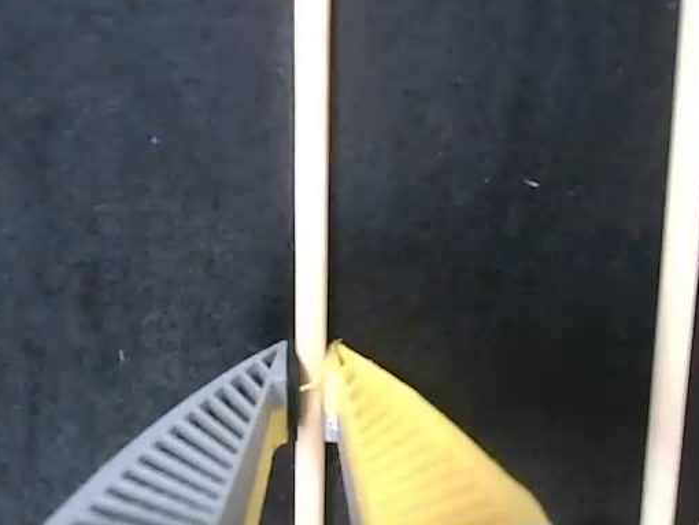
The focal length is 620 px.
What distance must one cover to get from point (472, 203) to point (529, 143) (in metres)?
0.02

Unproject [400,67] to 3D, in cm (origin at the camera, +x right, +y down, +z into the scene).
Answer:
(1.2, -4.4, 14.1)

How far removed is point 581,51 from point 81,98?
113 millimetres

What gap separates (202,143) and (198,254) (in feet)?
0.09

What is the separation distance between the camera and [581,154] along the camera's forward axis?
147 mm

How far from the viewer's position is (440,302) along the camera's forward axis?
157 mm

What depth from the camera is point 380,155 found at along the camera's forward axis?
147 millimetres

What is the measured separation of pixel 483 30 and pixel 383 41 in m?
0.02

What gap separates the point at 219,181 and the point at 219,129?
12mm

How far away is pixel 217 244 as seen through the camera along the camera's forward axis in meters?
0.15

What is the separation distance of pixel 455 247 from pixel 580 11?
0.191 ft

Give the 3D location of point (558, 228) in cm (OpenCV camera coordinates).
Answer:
(5.0, -0.8, 15.2)

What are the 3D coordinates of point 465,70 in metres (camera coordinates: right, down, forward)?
(0.026, -0.043, 0.142)

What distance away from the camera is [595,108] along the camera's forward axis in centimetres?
14.4

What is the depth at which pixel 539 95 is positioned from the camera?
14.3 centimetres

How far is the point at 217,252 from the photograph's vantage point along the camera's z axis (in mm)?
152

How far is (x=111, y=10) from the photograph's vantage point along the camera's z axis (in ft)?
0.44

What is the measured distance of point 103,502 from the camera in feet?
0.28
